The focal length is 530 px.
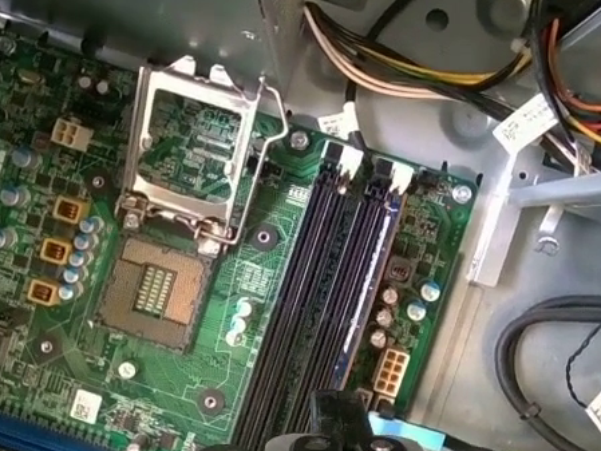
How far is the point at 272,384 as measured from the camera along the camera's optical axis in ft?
0.722

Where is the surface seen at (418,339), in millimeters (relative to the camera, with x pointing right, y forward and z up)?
(51, 226, -49)

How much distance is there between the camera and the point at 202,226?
223mm

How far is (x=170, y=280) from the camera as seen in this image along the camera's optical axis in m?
0.227

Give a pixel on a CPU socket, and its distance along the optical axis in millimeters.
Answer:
(161, 285), 227 millimeters

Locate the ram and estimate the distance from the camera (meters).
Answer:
[376,268], 0.196 meters

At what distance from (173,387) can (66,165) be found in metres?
0.107

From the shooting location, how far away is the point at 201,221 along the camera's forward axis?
22.2 cm

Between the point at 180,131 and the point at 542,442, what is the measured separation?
215 millimetres

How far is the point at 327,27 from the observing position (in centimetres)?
21.4

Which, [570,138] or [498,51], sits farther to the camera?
[498,51]

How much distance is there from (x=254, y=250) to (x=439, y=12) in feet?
0.437

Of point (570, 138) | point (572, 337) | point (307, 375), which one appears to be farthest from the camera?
point (572, 337)

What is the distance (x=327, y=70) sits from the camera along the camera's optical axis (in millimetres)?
236

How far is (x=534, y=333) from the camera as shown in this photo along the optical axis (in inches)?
9.49

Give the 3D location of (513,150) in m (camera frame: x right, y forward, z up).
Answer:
(0.082, 0.205, 0.029)

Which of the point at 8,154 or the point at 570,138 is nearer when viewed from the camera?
the point at 570,138

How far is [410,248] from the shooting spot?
22.5 cm

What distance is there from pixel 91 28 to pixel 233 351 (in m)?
0.145
